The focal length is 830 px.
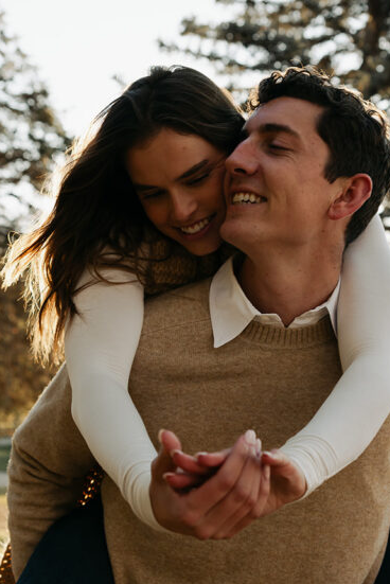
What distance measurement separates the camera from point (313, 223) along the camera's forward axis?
2.27m

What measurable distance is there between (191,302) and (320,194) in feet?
1.54

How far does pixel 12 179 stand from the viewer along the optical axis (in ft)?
47.4

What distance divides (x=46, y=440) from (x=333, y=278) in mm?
890

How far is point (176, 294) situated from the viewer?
229cm

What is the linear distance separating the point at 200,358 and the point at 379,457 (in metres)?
0.51

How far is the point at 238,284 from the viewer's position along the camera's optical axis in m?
2.26

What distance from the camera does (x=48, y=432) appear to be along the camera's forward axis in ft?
7.12

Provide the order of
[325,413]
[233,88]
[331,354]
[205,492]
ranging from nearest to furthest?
[205,492], [325,413], [331,354], [233,88]

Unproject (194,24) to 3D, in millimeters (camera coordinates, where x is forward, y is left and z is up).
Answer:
(13254, 7, 4275)

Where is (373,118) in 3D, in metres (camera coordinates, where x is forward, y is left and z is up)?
(2.49, -0.54, 0.53)

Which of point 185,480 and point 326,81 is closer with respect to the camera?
point 185,480

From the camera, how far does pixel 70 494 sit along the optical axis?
2.30 m

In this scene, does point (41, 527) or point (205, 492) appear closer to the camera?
point (205, 492)

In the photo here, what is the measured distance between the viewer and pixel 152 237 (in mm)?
2546

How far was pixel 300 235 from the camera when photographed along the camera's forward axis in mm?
2243

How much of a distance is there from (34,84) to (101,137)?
1287 cm

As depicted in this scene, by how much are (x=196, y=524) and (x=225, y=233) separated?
37.4 inches

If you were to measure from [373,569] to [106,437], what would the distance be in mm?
874

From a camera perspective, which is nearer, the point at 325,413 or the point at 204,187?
the point at 325,413

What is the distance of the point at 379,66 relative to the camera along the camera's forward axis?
11.6m

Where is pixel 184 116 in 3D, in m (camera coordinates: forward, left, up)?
(2.54, 0.03, 0.54)

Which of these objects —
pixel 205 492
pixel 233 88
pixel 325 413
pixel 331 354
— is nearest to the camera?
pixel 205 492
